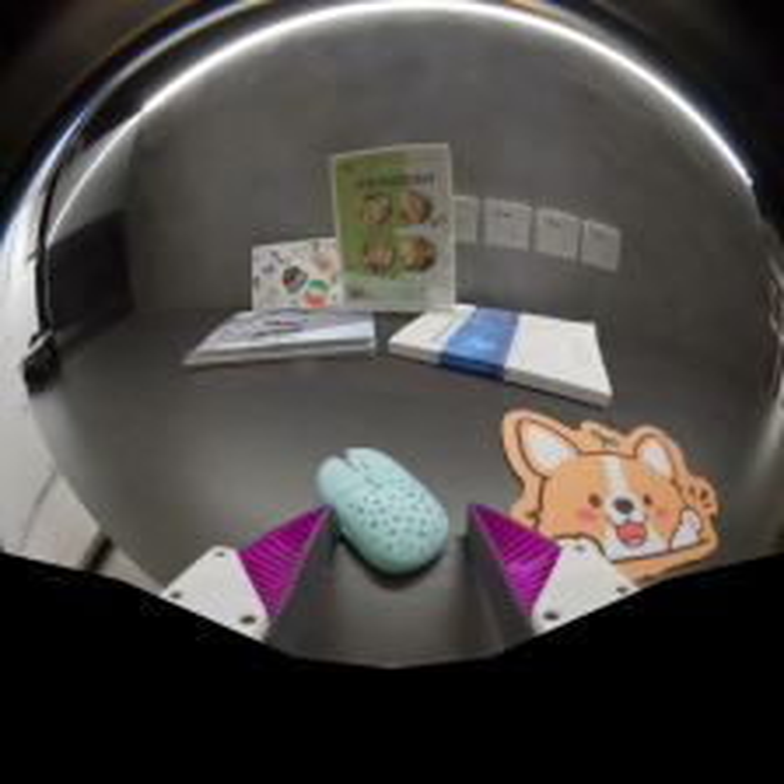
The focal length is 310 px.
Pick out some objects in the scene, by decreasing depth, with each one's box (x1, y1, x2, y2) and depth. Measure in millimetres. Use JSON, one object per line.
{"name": "white patterned card", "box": [252, 238, 343, 312], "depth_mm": 590}
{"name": "white wall socket", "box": [455, 196, 480, 242], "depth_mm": 495}
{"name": "white wall socket", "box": [483, 200, 532, 248], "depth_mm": 493}
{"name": "white wall socket", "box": [536, 210, 581, 259], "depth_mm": 473}
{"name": "white book", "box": [182, 308, 374, 368], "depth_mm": 458}
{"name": "magazine", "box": [329, 144, 455, 312], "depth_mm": 457}
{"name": "white wall socket", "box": [581, 220, 620, 273], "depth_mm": 456}
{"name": "white book", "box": [388, 304, 612, 406], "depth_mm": 395}
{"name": "mint green computer mouse", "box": [318, 448, 448, 574], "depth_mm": 161}

